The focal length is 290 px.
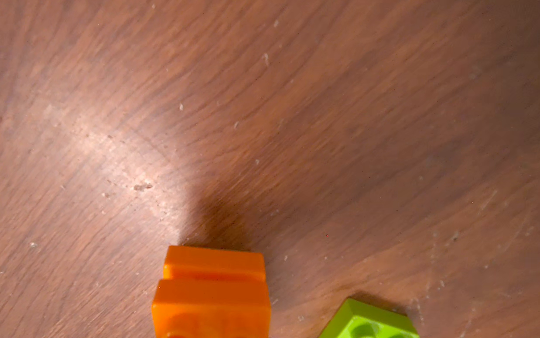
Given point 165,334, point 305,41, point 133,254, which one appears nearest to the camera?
point 165,334

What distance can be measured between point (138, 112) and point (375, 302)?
0.124 metres

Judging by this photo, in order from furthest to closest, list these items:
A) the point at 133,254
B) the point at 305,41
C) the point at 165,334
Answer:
the point at 133,254
the point at 305,41
the point at 165,334

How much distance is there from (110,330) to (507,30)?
0.185m

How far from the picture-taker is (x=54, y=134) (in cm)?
9.3

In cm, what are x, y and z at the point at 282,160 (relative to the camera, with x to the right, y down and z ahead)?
(0.4, -0.3, 10.7)

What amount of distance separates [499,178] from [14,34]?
0.168m

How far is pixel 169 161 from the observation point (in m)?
0.102

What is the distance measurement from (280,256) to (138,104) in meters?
0.078

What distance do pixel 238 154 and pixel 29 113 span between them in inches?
2.91

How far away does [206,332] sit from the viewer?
0.075 m

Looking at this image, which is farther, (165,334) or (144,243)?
(144,243)

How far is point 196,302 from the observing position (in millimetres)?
74

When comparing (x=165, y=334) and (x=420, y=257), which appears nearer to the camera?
(x=165, y=334)

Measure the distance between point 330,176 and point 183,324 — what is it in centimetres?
6.8

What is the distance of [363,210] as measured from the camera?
0.388ft

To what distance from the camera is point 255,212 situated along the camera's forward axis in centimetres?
11.3

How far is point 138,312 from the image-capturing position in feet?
0.416

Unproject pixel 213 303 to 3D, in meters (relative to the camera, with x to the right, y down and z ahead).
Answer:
(-0.015, 0.033, 0.074)

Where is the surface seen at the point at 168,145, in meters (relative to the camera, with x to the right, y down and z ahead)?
(-0.036, -0.008, 0.100)

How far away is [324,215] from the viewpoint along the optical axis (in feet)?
0.385

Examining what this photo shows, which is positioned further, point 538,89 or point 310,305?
point 310,305

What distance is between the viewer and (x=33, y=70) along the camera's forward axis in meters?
0.086
